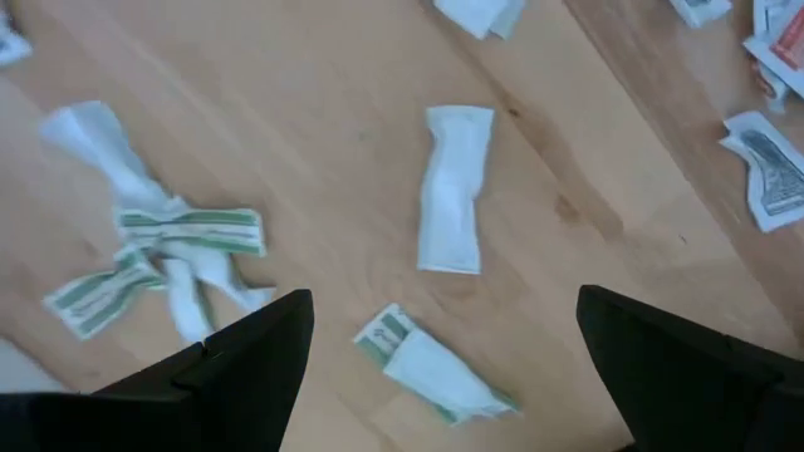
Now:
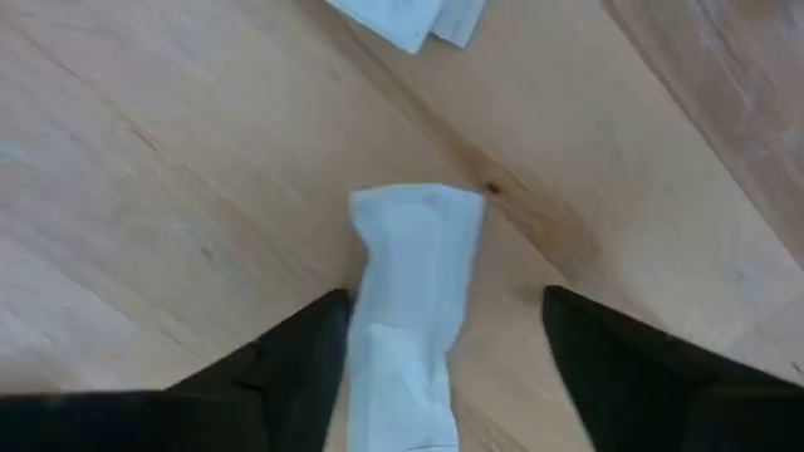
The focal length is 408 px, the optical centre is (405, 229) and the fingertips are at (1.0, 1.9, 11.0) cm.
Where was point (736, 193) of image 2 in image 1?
[646, 127]
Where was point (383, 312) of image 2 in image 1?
[441, 175]
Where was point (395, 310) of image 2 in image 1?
[447, 174]
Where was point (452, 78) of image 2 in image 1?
[498, 54]
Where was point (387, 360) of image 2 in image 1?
[441, 203]
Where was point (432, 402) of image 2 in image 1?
[464, 230]
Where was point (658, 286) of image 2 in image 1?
[602, 177]
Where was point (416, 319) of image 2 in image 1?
[457, 180]
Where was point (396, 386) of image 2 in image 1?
[445, 219]
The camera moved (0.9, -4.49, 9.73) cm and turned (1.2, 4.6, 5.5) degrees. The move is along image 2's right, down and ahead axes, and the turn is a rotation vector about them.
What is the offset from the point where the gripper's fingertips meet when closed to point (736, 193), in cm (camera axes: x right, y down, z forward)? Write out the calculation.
Same point in image 1: (646, 127)
Lens distortion: small
Without the rotation = (646, 127) rotated by (-1.2, -4.6, -5.5) degrees = (593, 120)
Parallax in x = 593 - 736 = -143 px
Pixels from centre = 593 - 405 = 188 px
Depth = (focal length · move right - pixels from centre · move ahead) / parallax = (408 · 0.9 - 188 · 9.73) / (-143) = (367.2 - 1829.24) / (-143) = -1462.04 / (-143) = 10.2 cm
Right of the camera = (x - centre x) · depth / focal length = (736 - 405) · 10.2 / 408 = 8.3 cm
Down from the camera = (y - centre y) · depth / focal length = (193 - 229) · 10.2 / 408 = -0.9 cm
From the fingertips = (right, down, depth) - fingertips = (8.3, -0.9, 10.2) - (1.0, 1.9, 11.0) = (7.3, -2.8, -0.8) cm
Between the fingers? no
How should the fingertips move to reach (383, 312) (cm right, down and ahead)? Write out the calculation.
Same point in image 1: (441, 175)
Lens distortion: small
Without the rotation = (441, 175) rotated by (-1.2, -4.6, -5.5) degrees = (403, 182)
Parallax in y = 182 - 312 = -130 px
Pixels from centre = 182 - 229 = -47 px
Depth = (focal length · move down - pixels from centre · move ahead) / parallax = (408 · (-4.49) - (-47) · 9.73) / (-130) = (-1831.92 - (-457.31)) / (-130) = -1374.61 / (-130) = 10.6 cm
Right of the camera = (x - centre x) · depth / focal length = (383 - 405) · 10.6 / 408 = -0.6 cm
Down from the camera = (y - centre y) · depth / focal length = (312 - 229) · 10.6 / 408 = 2.2 cm
From the fingertips = (right, down, depth) - fingertips = (-0.6, 2.2, 10.6) - (1.0, 1.9, 11.0) = (-1.6, 0.3, -0.4) cm
Between the fingers? yes
